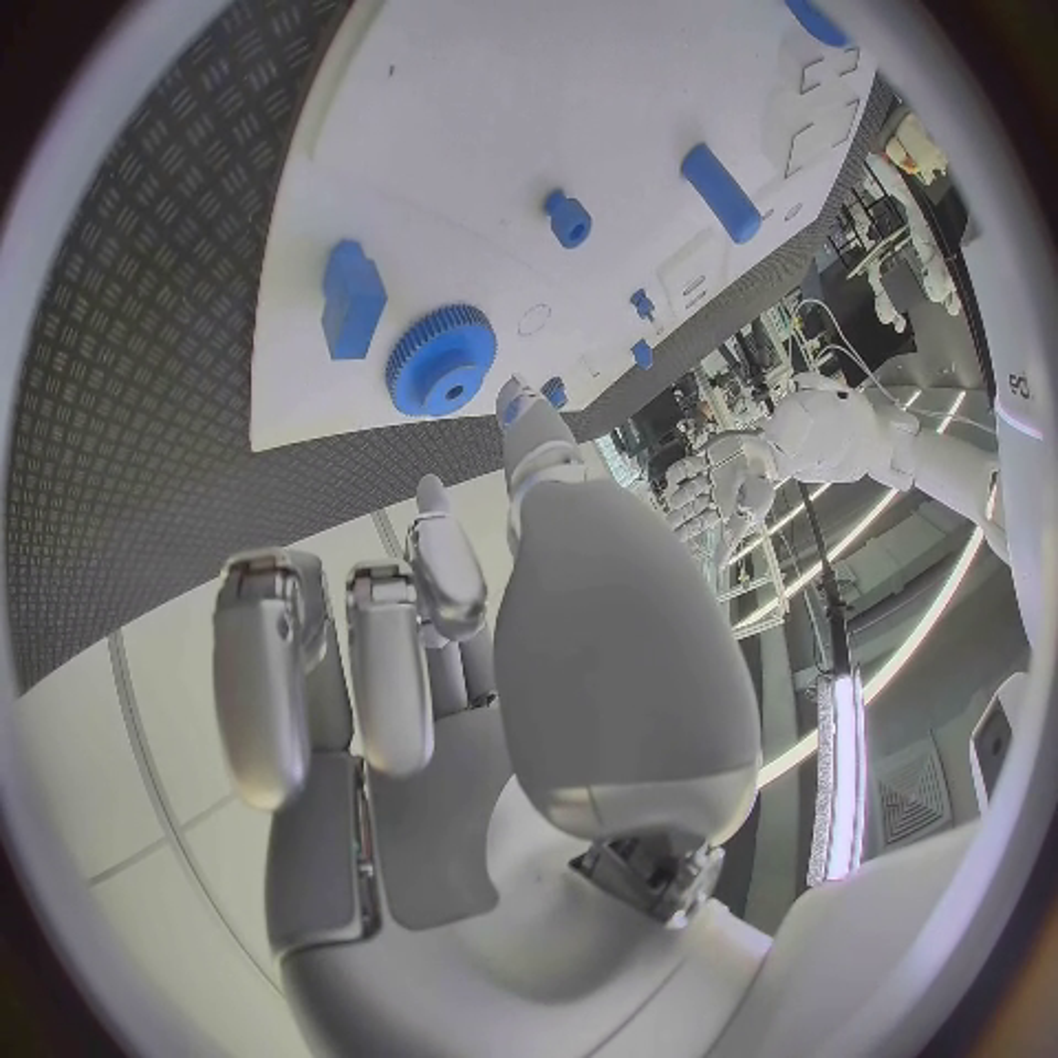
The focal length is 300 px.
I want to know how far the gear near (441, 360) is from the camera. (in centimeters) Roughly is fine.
12 cm.
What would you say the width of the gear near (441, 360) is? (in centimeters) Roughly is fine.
5 cm.
